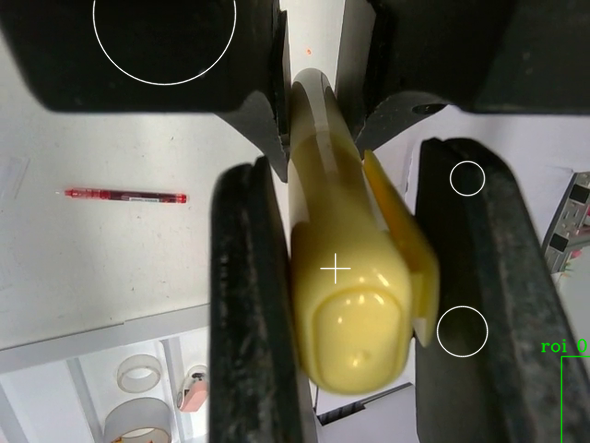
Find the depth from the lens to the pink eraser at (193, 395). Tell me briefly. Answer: Depth: 49.2 cm.
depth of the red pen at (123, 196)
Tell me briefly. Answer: Somewhere near 37.3 cm.
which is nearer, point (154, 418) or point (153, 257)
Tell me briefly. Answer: Pretty sure it's point (153, 257).
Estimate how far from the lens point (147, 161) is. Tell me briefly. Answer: It's about 37.3 cm away.
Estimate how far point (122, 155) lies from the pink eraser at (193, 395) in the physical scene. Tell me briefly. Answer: 33.5 cm
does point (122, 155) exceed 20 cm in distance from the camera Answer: Yes
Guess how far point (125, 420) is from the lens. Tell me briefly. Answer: It's 47.4 cm away.
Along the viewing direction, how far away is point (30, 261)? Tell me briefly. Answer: It's about 37.1 cm away.
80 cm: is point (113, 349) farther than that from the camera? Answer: No
